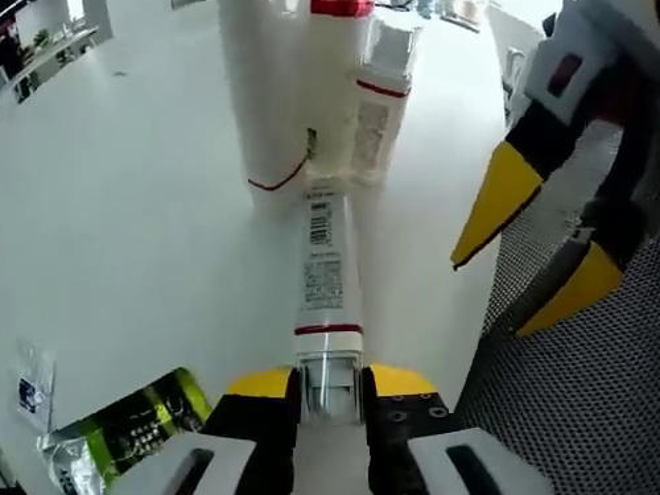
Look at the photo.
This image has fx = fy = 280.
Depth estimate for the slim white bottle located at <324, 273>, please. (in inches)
5.0 in
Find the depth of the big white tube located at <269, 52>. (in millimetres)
86 mm
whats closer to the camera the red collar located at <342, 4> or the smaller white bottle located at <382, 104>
the red collar
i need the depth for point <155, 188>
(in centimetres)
18.7 cm
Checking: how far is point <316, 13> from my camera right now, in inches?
4.0 in
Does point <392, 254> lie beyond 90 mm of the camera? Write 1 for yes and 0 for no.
1
